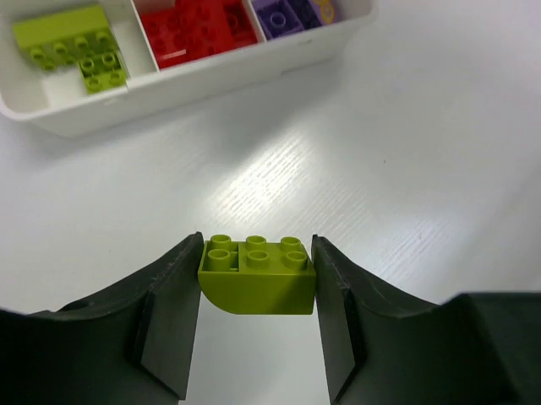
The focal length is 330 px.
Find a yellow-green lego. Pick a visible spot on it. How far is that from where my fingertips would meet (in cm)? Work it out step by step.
Where the fingertips would meet: at (258, 244), depth ≈ 14.9 cm
Yellow-green lego: at (254, 276), depth ≈ 12.7 cm
Forward = object depth - fingertip depth = 12.7 - 14.9 = -2.2 cm
Right of the fingertips ≈ 0.0 cm
Down from the fingertips ≈ 1.0 cm
Distance = √(forward² + right² + down²) = √((-2.2)² + 0.0² + 1.0²) = 2.4 cm
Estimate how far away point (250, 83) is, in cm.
29.1
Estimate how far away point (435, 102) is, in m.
0.33
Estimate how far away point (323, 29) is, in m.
0.25
